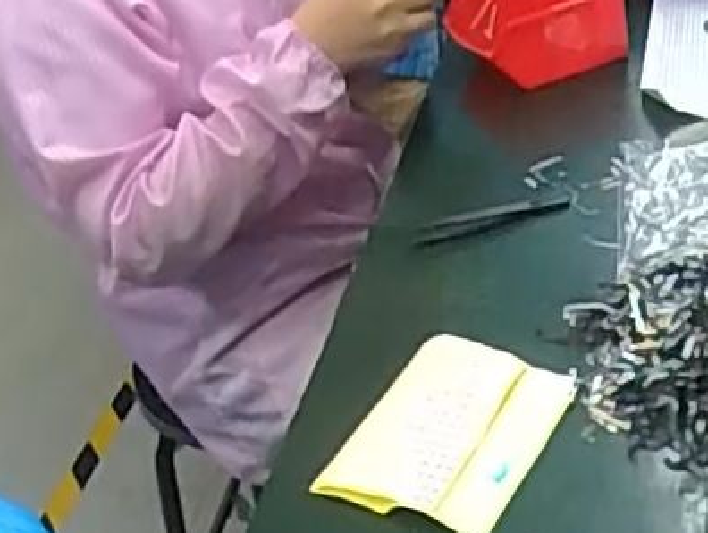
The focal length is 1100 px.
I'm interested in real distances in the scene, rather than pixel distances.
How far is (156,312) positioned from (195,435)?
0.147m

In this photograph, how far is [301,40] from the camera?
87.4 cm

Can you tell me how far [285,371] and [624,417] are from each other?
50.1cm

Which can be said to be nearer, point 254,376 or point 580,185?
point 580,185

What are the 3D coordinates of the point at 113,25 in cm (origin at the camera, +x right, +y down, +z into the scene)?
(-19.0, -19.0, 86.7)

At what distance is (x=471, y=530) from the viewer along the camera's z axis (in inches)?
20.87

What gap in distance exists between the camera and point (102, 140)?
876mm

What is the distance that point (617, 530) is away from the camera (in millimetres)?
510

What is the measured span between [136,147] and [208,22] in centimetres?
12.3

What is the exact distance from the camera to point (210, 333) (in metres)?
1.031

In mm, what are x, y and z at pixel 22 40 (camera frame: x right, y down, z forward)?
(-258, -176, 855)

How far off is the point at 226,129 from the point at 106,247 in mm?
137

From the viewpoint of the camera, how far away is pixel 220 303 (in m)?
1.028

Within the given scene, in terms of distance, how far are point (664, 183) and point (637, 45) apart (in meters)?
0.319

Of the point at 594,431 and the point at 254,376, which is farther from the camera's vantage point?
the point at 254,376

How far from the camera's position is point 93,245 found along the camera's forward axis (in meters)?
0.913

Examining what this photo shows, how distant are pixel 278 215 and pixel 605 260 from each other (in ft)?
1.383

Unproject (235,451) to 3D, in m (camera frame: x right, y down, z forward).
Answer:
(-0.116, 0.181, 1.082)

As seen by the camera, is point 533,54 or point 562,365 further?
point 533,54

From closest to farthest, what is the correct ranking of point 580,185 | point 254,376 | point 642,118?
point 580,185
point 642,118
point 254,376

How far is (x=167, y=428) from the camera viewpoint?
1.172 meters

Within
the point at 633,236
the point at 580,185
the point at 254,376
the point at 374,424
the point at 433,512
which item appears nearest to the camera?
the point at 433,512

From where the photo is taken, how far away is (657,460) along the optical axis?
543 millimetres
